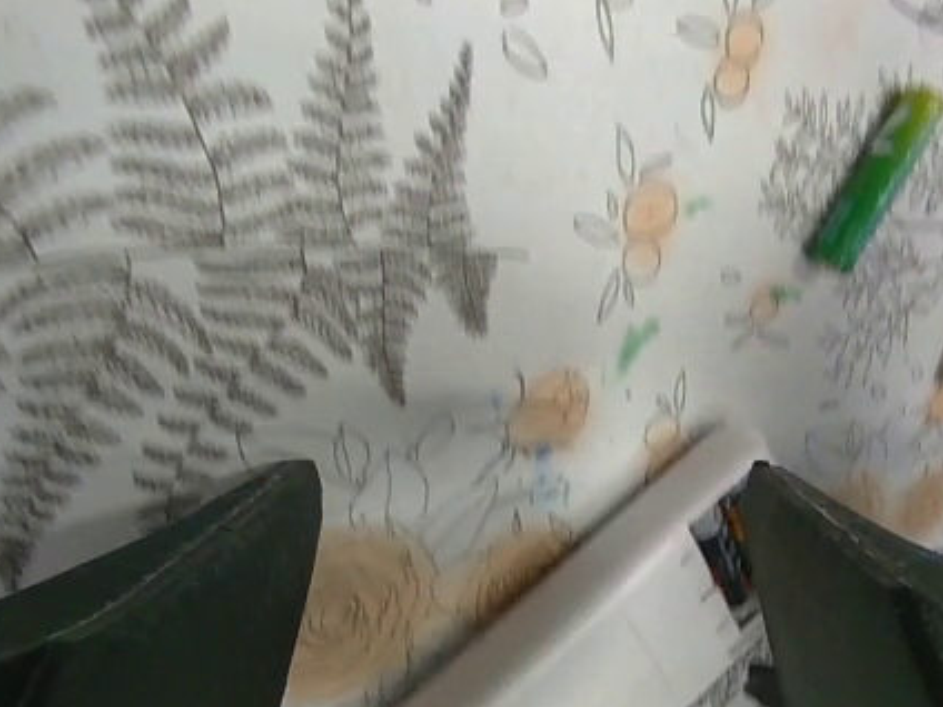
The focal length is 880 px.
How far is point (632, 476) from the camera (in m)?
0.193
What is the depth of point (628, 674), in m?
0.191
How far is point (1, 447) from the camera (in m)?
0.123
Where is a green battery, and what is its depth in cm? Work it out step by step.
Location: (870, 192)
Edges: (826, 264), (929, 90)
Size in pixels = √((929 - 826)² + (264 - 90)²) = 202 px
Physical size ≈ 4.3 cm
Depth = focal length × physical size / size in pixels = 880 × 4.3 / 202 = 18.7 cm
